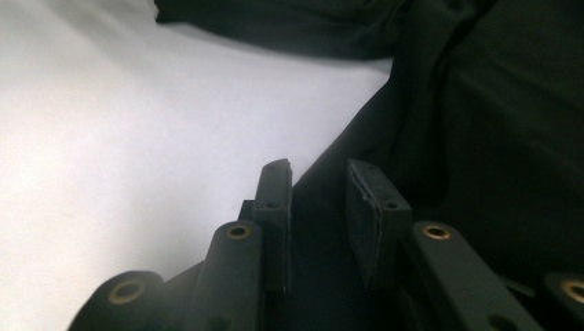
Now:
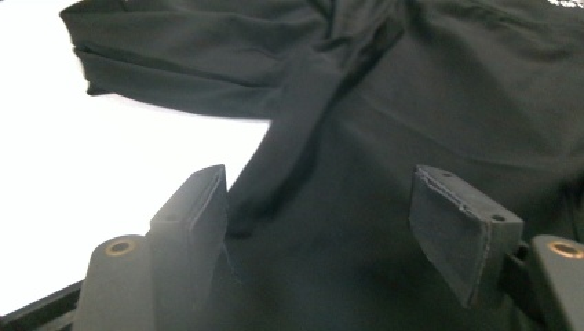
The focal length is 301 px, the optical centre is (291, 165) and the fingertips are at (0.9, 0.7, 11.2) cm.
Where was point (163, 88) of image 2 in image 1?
[238, 18]
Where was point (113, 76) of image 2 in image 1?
[190, 2]
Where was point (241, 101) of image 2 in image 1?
[327, 38]
